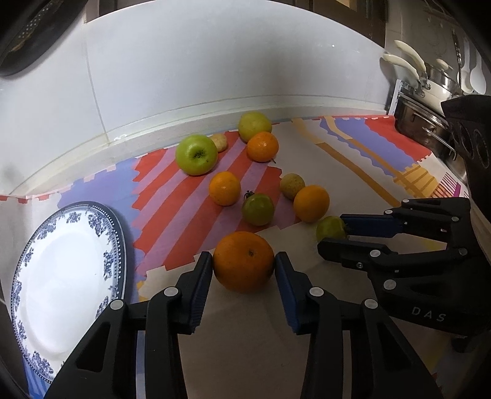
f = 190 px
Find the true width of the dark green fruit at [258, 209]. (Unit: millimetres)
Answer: Approximately 28 millimetres.
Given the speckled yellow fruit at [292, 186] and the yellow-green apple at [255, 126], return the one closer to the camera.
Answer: That's the speckled yellow fruit.
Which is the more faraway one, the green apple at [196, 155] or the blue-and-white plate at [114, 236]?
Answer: The green apple, it's more distant.
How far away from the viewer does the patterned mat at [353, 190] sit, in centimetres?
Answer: About 20.3 centimetres from the camera.
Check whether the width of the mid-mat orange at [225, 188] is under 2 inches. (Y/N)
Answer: Y
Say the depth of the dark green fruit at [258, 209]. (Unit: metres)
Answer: Around 0.157 metres.
